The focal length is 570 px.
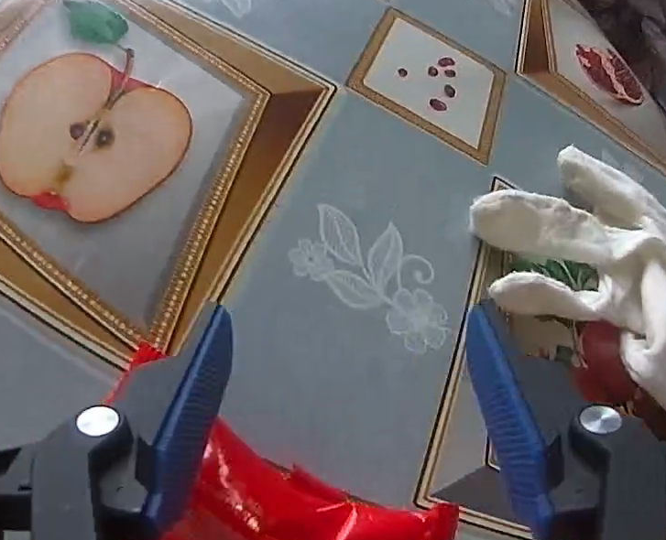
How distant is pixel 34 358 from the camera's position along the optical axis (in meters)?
0.134

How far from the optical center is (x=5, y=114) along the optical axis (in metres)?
0.158

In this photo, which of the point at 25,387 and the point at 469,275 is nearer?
the point at 25,387

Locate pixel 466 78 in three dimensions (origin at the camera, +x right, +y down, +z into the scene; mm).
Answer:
(62, -88, 245)

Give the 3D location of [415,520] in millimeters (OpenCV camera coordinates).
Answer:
(17, 56, 115)

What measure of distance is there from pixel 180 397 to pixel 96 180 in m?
0.098

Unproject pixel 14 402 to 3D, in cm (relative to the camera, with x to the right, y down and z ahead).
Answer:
(-8.2, 3.7, 12.7)

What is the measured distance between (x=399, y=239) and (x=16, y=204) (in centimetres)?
12.5

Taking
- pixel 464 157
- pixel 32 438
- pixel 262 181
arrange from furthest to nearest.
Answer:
pixel 464 157 > pixel 262 181 > pixel 32 438

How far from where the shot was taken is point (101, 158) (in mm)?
165

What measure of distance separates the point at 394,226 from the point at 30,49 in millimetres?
147

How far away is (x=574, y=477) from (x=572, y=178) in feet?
0.576

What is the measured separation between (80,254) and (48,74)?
0.232 ft

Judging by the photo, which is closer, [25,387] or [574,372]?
[25,387]

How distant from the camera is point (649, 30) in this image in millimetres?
1208

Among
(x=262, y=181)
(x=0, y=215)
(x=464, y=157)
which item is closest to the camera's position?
(x=0, y=215)

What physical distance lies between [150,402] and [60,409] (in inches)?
2.41

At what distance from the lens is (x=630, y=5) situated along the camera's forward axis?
121.9 cm

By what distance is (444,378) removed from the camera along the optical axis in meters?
0.174

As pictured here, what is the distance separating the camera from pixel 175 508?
77 millimetres

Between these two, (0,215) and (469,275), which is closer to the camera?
(0,215)

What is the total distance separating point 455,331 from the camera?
183mm

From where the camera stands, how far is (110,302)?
148 mm
